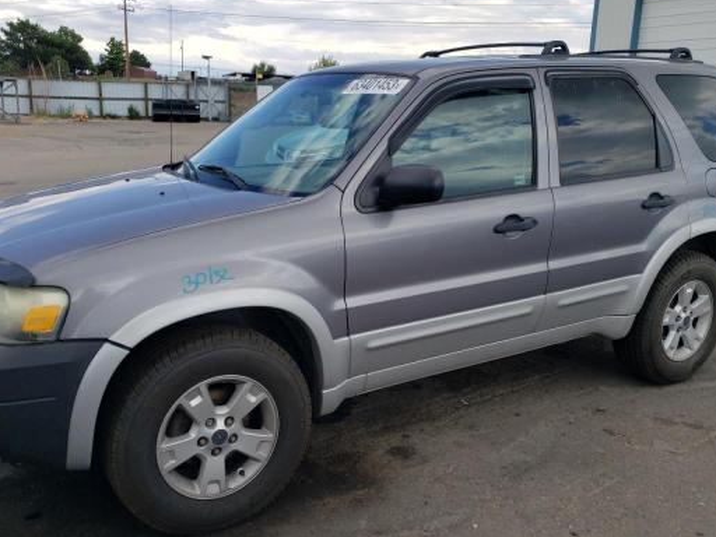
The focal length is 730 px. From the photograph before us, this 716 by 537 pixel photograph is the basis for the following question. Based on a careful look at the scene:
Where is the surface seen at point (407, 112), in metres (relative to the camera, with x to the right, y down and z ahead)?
(0.21, -0.67, 3.15)

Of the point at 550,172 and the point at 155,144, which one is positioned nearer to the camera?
the point at 550,172

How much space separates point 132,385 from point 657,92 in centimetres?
318

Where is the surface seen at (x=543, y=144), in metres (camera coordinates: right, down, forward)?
(0.89, -0.59, 3.53)

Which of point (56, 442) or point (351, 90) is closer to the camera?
point (56, 442)

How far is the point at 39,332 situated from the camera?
7.76 ft

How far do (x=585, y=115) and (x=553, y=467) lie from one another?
1742 mm

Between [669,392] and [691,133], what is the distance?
1455mm

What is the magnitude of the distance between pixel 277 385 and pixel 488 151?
4.85ft

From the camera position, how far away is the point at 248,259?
268cm

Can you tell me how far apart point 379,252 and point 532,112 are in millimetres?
1150

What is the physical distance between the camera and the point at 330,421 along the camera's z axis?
374cm

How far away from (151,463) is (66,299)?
65 cm

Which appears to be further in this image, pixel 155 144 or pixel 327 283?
pixel 155 144

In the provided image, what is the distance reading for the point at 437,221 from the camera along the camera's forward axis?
313 centimetres

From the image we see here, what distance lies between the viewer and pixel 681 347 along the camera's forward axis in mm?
4303

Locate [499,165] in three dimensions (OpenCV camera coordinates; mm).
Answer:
(660, -479, 3432)

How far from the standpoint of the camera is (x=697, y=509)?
2992 millimetres

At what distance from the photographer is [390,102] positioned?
3.18 metres

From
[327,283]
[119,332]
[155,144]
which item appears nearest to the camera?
[119,332]

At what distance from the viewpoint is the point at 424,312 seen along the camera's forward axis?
10.4 ft

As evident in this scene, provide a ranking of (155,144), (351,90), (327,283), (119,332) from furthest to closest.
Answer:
1. (155,144)
2. (351,90)
3. (327,283)
4. (119,332)

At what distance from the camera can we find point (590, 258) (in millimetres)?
3702
